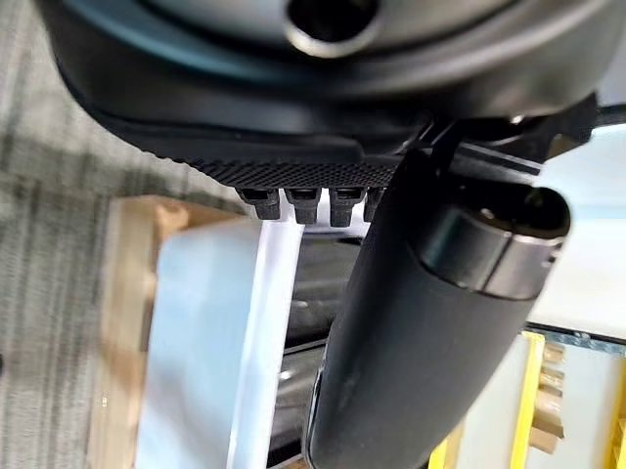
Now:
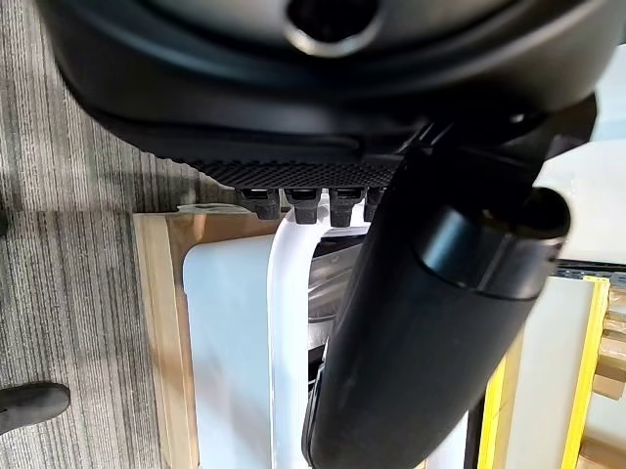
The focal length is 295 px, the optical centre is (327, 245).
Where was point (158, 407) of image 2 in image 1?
[95, 405]
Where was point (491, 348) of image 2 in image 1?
on the gripper
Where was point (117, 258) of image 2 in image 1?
[87, 238]
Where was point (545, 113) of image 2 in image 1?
on the gripper
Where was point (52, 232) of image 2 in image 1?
[27, 198]
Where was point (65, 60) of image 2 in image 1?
on the gripper
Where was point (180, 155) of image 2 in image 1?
on the gripper
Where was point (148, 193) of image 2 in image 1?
[132, 181]
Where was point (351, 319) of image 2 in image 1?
on the gripper
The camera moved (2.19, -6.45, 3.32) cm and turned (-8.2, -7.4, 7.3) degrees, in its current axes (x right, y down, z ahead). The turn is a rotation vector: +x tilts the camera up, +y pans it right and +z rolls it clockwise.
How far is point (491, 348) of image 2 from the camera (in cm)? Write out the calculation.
In image 1: it moves with the camera, so can't triangulate
Depth ≈ 6.4 cm
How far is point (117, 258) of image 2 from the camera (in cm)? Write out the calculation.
In image 1: (87, 238)
Lens distortion: small
Without the rotation = (87, 238) rotated by (8.2, 7.4, -7.3) degrees = (142, 224)
Parallax in y = 224 − 258 = -34 px
Pixels from centre = 224 − 245 = -21 px
Depth = (focal length × move down − pixels from centre × move ahead) / parallax = (295 × (-6.45) − (-21) × 3.32) / (-34) = (-1902.75 − (-69.72)) / (-34) = -1833.03 / (-34) = 53.9 cm
